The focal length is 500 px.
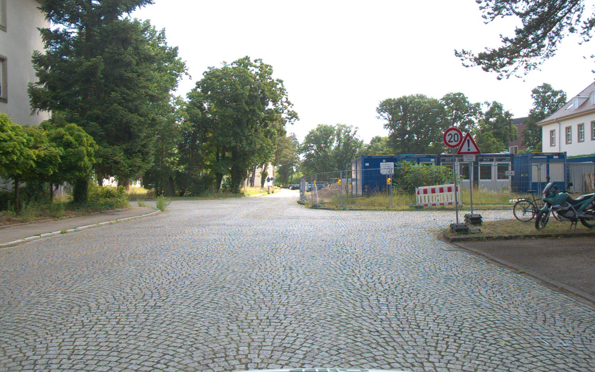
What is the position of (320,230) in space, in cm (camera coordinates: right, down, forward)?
(60, 148, 1634)

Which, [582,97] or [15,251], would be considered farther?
[582,97]

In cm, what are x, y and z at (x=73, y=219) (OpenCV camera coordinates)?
(-1037, 159, 2272)

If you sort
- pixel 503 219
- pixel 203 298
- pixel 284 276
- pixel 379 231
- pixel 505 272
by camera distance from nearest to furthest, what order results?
pixel 203 298, pixel 284 276, pixel 505 272, pixel 379 231, pixel 503 219

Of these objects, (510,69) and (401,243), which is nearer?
(401,243)

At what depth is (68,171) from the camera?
22.9 metres

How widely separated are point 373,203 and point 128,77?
588 inches

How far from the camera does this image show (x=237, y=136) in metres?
60.6

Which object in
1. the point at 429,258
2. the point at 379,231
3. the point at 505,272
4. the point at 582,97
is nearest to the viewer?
the point at 505,272

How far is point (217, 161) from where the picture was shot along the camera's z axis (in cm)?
6745

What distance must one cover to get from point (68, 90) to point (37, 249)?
15132 millimetres

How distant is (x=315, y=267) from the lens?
8.99 meters

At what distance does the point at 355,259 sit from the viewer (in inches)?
403

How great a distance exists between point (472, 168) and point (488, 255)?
884 inches

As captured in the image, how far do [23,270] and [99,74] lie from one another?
18.1 meters

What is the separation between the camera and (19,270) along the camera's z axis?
9.09 metres

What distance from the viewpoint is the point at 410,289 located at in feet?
24.1

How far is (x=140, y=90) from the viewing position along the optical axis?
26582 mm

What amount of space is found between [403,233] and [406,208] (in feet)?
31.5

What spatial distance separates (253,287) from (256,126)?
54.3m

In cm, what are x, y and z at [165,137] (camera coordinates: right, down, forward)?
(-1484, -464, 5412)

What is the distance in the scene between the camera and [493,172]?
32184mm

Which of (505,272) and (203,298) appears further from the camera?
(505,272)
